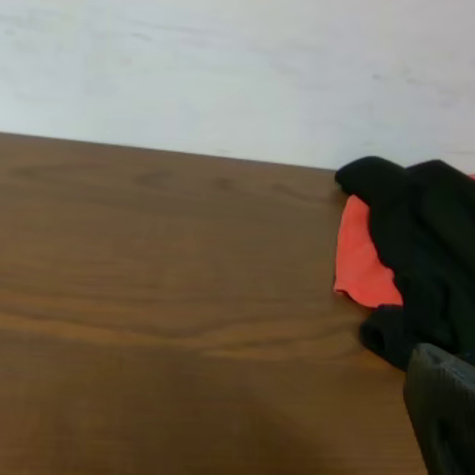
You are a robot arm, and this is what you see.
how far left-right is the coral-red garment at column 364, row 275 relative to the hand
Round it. right: 0.17 m
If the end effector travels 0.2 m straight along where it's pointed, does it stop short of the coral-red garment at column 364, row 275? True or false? true
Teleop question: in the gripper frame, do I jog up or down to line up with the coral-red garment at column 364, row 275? down
